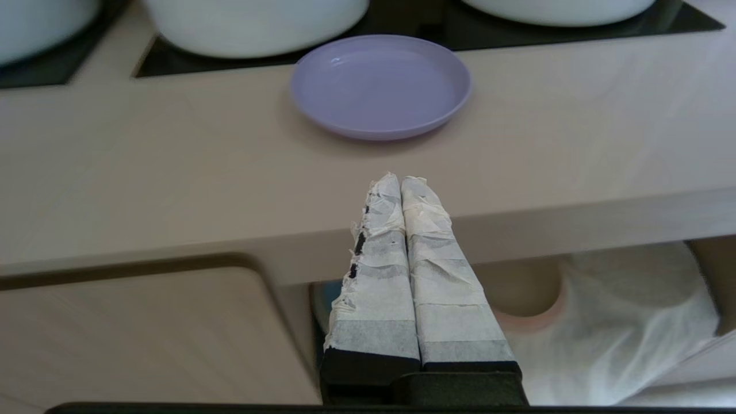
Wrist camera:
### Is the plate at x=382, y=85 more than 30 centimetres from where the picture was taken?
Yes

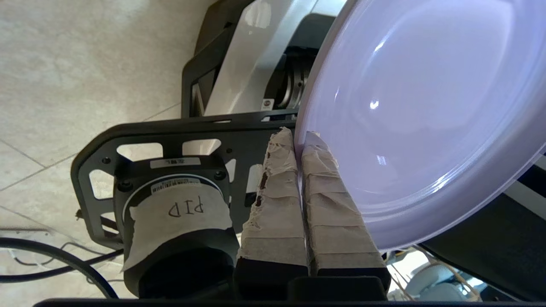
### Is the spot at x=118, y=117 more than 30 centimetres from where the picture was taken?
Yes

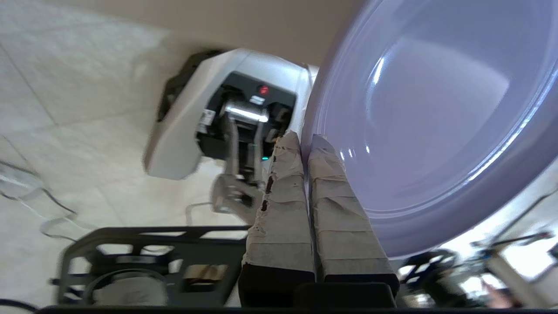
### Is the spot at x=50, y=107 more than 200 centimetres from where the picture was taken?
No

